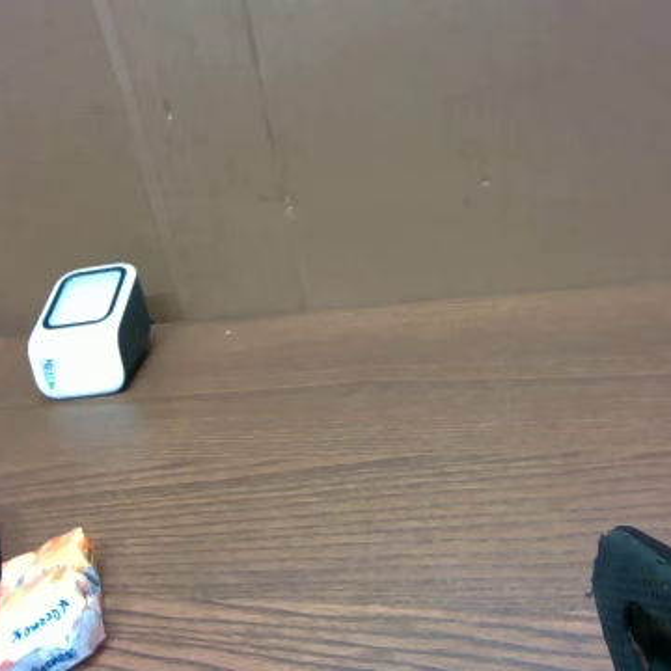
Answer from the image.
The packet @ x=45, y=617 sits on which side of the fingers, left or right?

left

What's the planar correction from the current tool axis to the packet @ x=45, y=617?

130 millimeters to the left, 179 millimeters down

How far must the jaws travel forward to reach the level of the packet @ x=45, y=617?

138 millimeters

